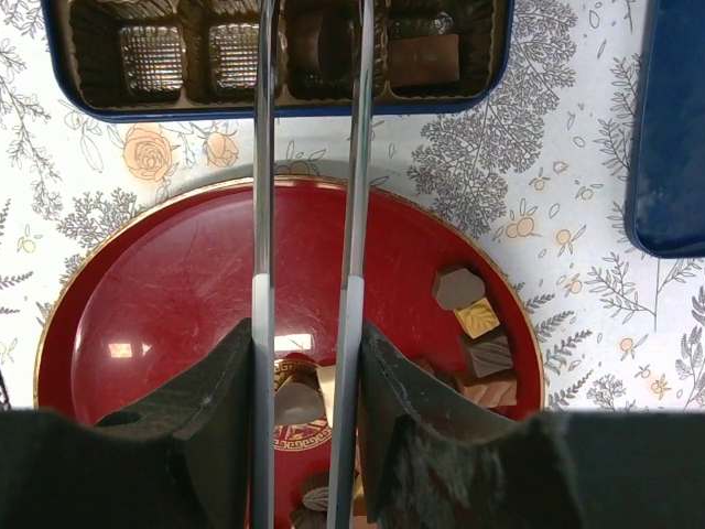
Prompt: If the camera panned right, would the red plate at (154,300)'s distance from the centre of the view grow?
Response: yes

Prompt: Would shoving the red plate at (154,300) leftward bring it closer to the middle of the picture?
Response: no

